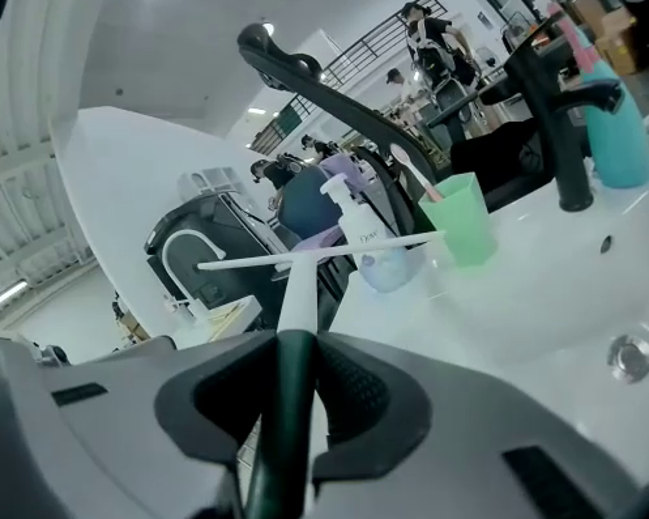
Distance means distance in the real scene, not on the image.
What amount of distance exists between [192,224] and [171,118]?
5.736m

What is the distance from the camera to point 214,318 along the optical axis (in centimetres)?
58.7

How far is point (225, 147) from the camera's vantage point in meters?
2.985

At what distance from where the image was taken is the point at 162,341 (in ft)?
0.443

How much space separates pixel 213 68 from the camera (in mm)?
3037

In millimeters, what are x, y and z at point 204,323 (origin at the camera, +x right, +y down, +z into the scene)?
(-412, 233, 603)

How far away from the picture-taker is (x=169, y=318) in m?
0.945

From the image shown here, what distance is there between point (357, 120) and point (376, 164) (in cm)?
17.3

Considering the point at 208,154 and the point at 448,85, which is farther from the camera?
the point at 208,154

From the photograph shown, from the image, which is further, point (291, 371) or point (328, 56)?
point (328, 56)

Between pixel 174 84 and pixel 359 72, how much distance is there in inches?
186.67

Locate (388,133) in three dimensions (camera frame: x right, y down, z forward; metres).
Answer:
(0.118, -0.217, 0.303)

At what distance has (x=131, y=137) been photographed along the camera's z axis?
155.1cm

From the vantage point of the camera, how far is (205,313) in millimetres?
652

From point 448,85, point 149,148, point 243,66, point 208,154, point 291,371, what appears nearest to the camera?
point 291,371

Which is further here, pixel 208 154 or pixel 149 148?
pixel 208 154

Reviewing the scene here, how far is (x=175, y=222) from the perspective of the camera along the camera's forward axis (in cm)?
83.8

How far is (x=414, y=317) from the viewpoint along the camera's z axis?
0.206 m

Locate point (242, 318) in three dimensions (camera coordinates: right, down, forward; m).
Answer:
(-0.232, 0.173, 0.528)

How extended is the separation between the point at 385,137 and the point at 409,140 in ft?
0.138

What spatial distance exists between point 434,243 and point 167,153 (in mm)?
3147

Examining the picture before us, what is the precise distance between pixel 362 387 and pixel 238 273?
995 millimetres

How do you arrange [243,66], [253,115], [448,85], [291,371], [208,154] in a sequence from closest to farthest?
[291,371] < [448,85] < [208,154] < [243,66] < [253,115]
